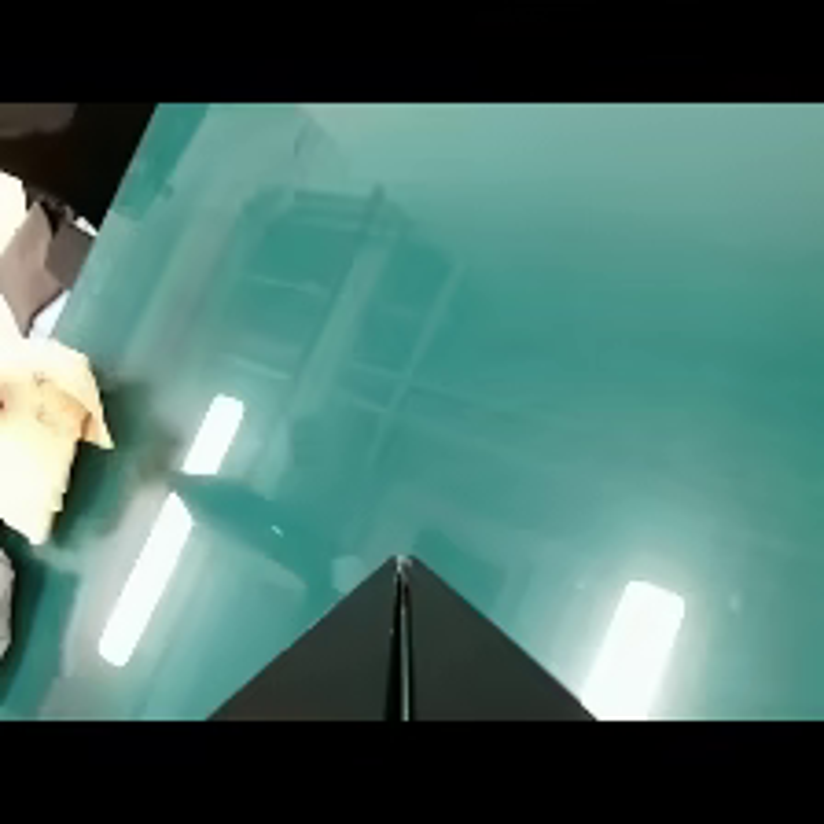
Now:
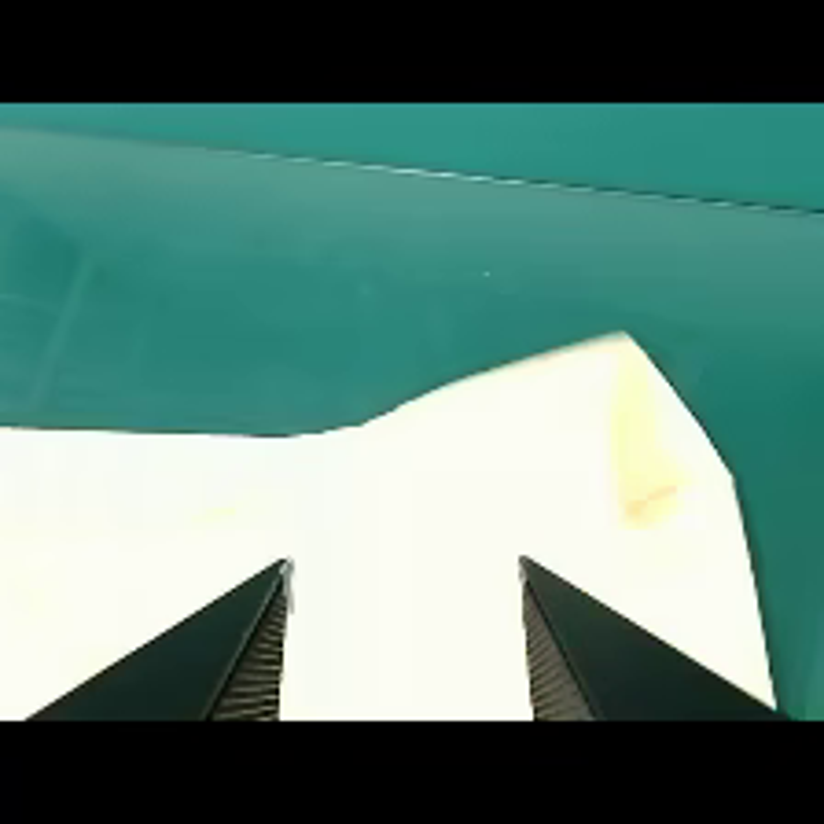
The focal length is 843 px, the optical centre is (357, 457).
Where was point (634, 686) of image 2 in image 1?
on the gripper
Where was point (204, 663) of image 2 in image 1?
on the gripper
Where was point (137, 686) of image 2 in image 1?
on the gripper
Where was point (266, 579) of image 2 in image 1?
on the gripper
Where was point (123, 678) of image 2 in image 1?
on the gripper
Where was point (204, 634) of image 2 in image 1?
on the gripper
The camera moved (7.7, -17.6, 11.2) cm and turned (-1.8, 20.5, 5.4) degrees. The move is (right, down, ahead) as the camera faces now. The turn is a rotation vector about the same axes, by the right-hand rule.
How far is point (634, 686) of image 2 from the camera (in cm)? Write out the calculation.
In image 1: it moves with the camera, so can't triangulate
Estimated depth ≈ 11.8 cm
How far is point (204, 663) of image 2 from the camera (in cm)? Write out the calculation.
In image 1: it moves with the camera, so can't triangulate
Estimated depth ≈ 12.0 cm
